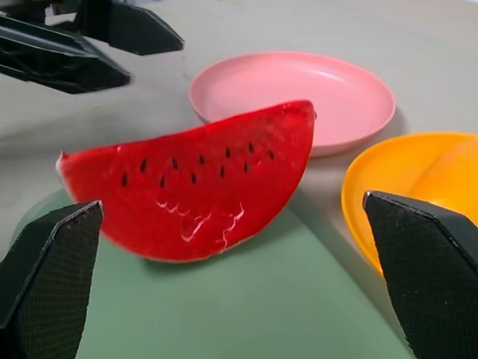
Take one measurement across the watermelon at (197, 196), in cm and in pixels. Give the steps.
Physical size ≈ 7.8 cm
Endpoints: (183, 132), (210, 254)
Apparent size = √((210 − 183)² + (254 − 132)²) = 125 px
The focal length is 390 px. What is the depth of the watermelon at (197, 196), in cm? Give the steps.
Depth = focal length × physical size / apparent size = 390 × 7.8 / 125 = 24.3 cm
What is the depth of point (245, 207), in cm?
25.0
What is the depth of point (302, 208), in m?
0.279
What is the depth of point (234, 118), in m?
0.241
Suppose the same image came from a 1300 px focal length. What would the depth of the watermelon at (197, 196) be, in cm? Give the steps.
Depth = focal length × physical size / apparent size = 1300 × 7.8 / 125 = 81.1 cm
